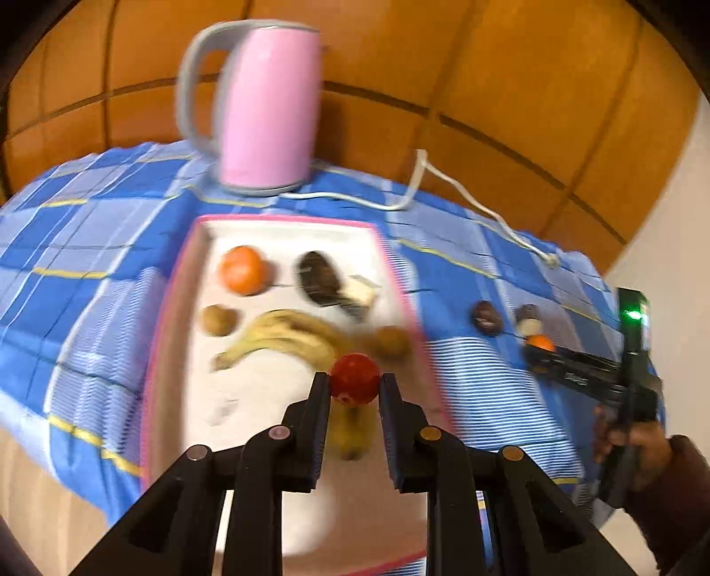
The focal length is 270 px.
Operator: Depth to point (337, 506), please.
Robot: About 13.6 cm.
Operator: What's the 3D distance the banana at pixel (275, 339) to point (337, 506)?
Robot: About 12.0 cm.
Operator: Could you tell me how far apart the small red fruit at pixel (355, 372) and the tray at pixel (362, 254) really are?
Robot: About 19.4 cm.
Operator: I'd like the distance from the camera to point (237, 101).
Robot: About 22.6 cm.
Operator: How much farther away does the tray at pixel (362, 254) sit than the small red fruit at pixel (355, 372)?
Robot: About 17.3 cm.
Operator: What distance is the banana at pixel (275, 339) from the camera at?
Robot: About 18.4 cm.
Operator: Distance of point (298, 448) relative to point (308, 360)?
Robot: About 11.0 cm.
